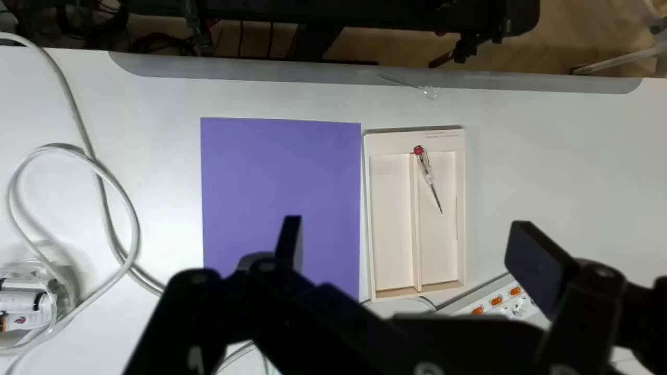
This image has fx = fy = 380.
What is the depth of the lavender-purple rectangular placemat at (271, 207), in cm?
62.1
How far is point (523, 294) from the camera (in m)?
0.723
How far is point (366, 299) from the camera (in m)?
0.676
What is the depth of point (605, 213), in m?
0.784
